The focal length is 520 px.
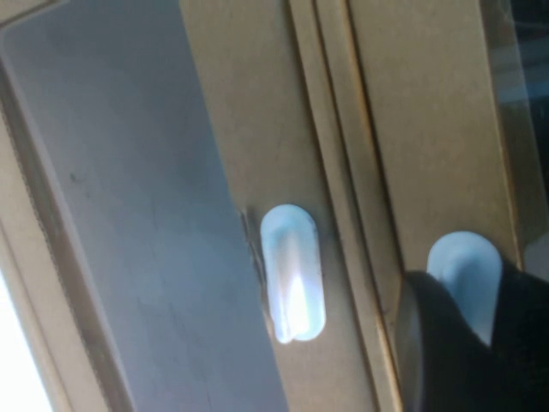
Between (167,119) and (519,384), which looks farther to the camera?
(167,119)

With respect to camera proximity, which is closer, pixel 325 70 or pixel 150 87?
pixel 325 70

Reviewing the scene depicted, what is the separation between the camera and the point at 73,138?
16.8 centimetres

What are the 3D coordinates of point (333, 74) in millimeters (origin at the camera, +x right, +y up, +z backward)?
(15, 31, -119)

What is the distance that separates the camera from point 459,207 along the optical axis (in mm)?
115

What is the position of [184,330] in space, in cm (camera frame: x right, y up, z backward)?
(-2.7, -3.9, -17.1)

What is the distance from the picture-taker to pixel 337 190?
12.6 cm

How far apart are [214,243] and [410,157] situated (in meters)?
0.06

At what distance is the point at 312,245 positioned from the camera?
13.0 cm

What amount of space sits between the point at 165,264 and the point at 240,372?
0.04 meters

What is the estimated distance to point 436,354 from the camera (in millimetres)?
80

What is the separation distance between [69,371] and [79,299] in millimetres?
32

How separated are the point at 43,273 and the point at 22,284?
0.038ft

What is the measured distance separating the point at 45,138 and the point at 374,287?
118mm

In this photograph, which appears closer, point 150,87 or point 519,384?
point 519,384

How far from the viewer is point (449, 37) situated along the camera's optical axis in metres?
0.11

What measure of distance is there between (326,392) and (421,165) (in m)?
0.07

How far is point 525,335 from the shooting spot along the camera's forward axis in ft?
0.33

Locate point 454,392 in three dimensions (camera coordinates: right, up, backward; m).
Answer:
(0.024, -0.024, -0.068)

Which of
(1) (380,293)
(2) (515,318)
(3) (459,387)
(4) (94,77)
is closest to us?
(3) (459,387)

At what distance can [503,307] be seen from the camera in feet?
0.35

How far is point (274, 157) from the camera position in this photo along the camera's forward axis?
131 mm

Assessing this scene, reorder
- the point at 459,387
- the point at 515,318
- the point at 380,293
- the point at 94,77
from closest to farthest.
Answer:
1. the point at 459,387
2. the point at 515,318
3. the point at 380,293
4. the point at 94,77
